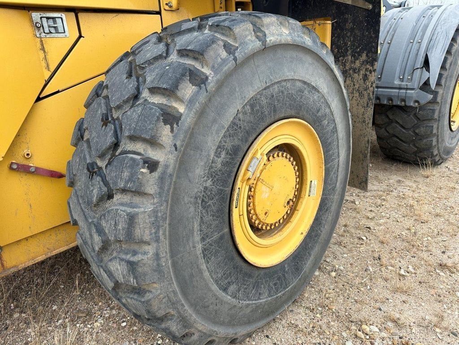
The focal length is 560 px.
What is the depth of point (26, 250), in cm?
272.2
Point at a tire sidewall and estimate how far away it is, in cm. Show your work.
Pixel: (214, 178)
Opposite edges: (210, 327), (294, 46)
Apparent span = sqrt((294 - 210)^2 + (327 - 46)^2) = 293 px
True span ≈ 138.9 cm
Distance = focal length * true span / apparent span = 560 * 138.9 / 293 = 265.5 cm
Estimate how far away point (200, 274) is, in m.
2.566
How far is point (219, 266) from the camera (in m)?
2.650
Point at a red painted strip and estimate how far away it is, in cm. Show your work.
Pixel: (36, 170)
Opposite edges: (10, 165), (64, 176)
Apparent span = sqrt((64 - 10)^2 + (176 - 165)^2) = 55 px
True span ≈ 26.5 cm
Distance = focal length * true span / apparent span = 560 * 26.5 / 55 = 269.8 cm
